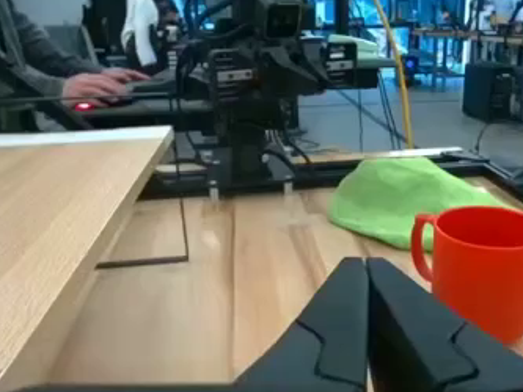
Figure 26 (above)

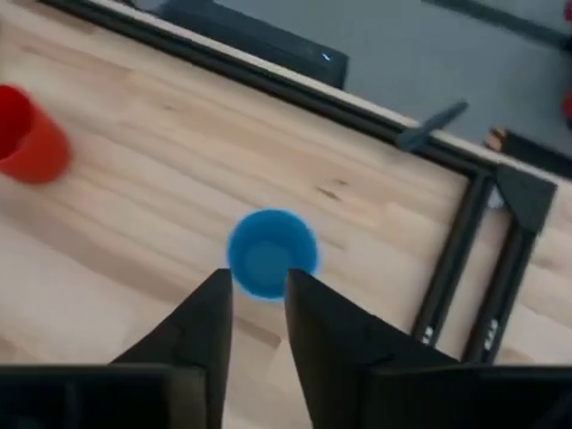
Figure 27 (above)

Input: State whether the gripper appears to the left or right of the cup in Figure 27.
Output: right
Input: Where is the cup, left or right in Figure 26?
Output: right
